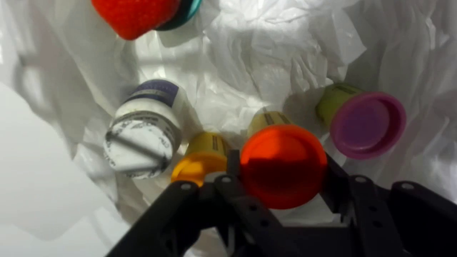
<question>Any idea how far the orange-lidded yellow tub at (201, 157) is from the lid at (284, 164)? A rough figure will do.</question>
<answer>Approx. 3 inches</answer>
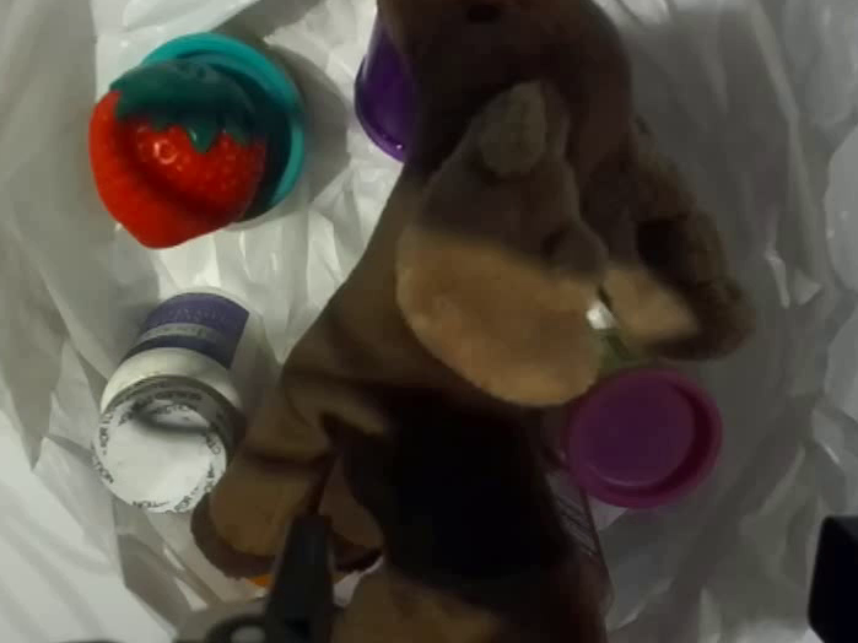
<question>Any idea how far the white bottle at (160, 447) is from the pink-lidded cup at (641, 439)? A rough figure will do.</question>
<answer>Approx. 6 inches</answer>
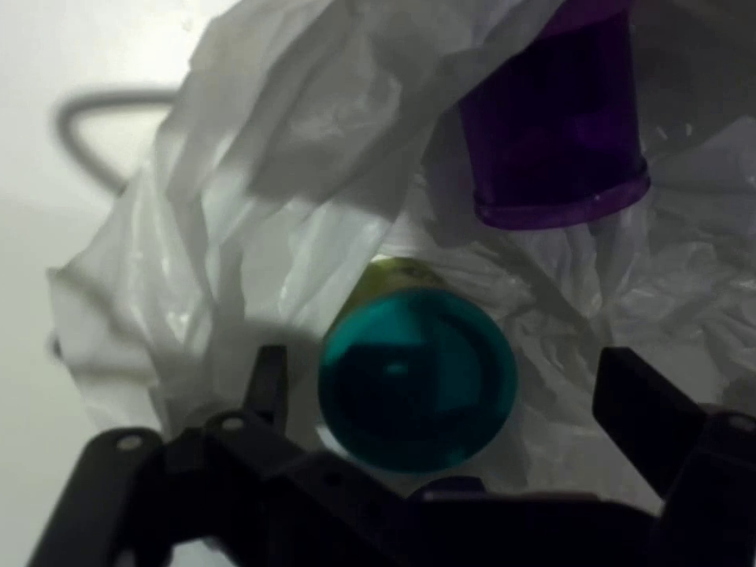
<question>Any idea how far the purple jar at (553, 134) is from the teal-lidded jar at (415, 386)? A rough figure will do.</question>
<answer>Approx. 3 inches</answer>
